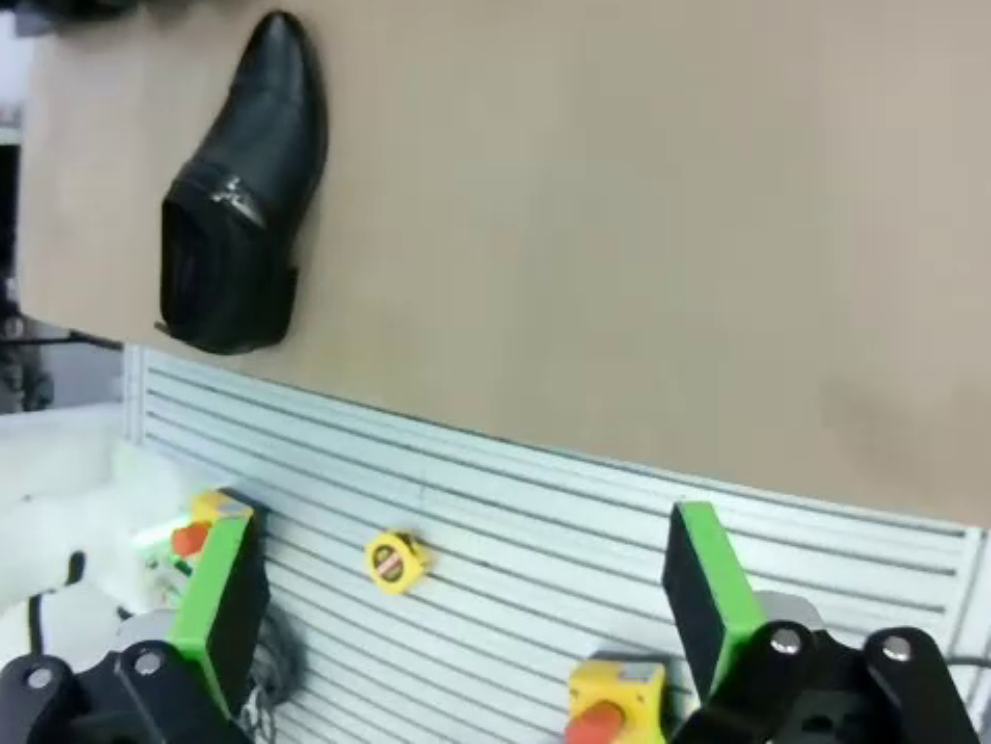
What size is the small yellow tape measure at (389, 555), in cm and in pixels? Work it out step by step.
Actual size ~ 5.8 cm
Endpoints: (373, 540), (415, 581)
Apparent size = sqrt((415 - 373)**2 + (581 - 540)**2) = 59 px
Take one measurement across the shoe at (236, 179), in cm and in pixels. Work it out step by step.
Actual size ~ 9.9 cm
Endpoints: (184, 168), (310, 196)
Apparent size = sqrt((310 - 184)**2 + (196 - 168)**2) = 129 px
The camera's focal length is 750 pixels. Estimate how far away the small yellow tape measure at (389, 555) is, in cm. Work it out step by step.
Distance = focal length * actual size / apparent size = 750 * 5.8 / 59 = 73.7 cm
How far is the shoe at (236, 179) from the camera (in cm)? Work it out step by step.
Distance = focal length * actual size / apparent size = 750 * 9.9 / 129 = 57.6 cm
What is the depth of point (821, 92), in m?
0.37
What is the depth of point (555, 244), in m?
0.47
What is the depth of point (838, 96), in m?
0.36
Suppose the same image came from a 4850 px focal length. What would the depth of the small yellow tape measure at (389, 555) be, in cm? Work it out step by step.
Distance = focal length * actual size / apparent size = 4850 * 5.8 / 59 = 476.8 cm
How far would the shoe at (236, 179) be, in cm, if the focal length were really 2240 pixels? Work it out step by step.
Distance = focal length * actual size / apparent size = 2240 * 9.9 / 129 = 171.9 cm
